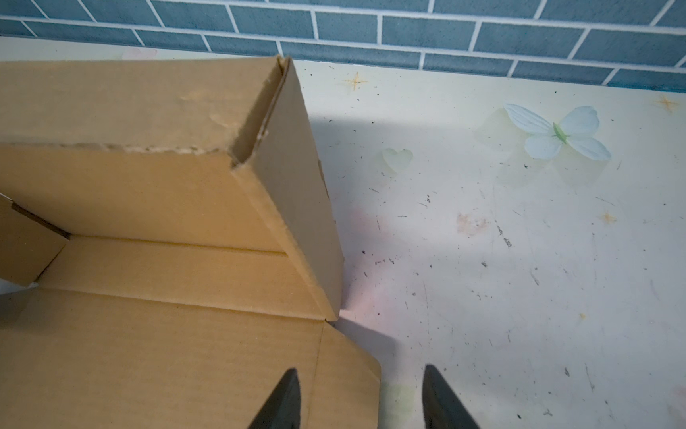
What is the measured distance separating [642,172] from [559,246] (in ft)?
0.45

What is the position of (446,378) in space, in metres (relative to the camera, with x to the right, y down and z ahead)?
(0.078, 0.115, 0.191)

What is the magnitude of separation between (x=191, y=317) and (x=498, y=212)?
28.7 centimetres

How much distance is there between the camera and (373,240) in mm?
252

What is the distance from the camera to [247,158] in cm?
8.6

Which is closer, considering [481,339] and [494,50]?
[481,339]

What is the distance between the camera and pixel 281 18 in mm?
398

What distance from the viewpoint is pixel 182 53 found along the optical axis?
16.97 inches

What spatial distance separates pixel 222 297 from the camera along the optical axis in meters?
0.21

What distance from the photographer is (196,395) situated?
19.3 cm

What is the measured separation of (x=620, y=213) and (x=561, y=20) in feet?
0.74

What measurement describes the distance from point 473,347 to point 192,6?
1.776 feet

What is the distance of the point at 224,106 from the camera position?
9.9 centimetres

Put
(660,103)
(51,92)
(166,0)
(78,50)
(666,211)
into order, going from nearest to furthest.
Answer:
(51,92) → (666,211) → (660,103) → (166,0) → (78,50)

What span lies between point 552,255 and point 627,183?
126mm

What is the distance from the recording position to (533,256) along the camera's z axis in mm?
232

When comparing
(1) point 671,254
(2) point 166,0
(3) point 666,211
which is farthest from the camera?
(2) point 166,0

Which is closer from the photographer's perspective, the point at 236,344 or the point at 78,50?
the point at 236,344

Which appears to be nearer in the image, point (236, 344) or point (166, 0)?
point (236, 344)

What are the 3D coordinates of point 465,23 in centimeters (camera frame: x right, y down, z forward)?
(15.7, -22.7, 34.5)

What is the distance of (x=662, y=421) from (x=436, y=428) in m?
0.23

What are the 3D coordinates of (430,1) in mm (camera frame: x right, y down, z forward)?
(109, -244, 336)

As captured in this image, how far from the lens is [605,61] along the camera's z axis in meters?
0.34
